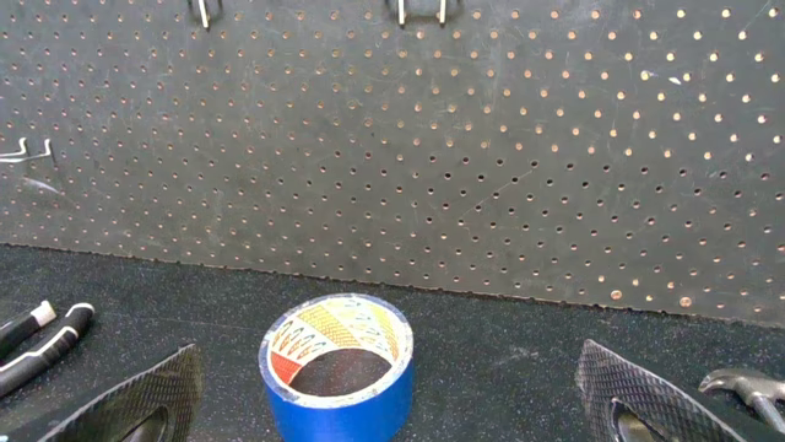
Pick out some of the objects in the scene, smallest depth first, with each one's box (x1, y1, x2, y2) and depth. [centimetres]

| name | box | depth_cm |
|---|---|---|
| metal claw hammer | [699, 368, 785, 433] | 25.0 |
| blue tape roll | [259, 293, 413, 442] | 27.8 |
| black pegboard | [0, 0, 785, 325] | 28.5 |
| black handled tool | [0, 301, 94, 398] | 31.5 |

